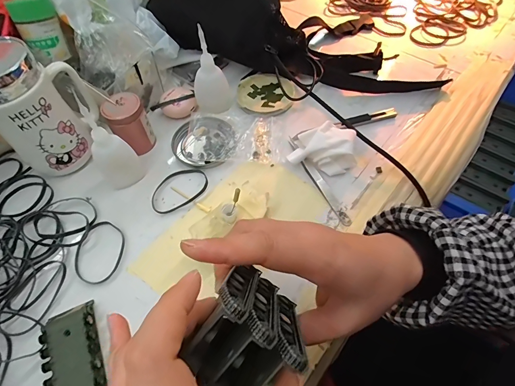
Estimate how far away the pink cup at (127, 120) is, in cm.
38.2
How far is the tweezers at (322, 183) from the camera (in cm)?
36.2
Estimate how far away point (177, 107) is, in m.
0.417
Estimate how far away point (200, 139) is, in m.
0.395
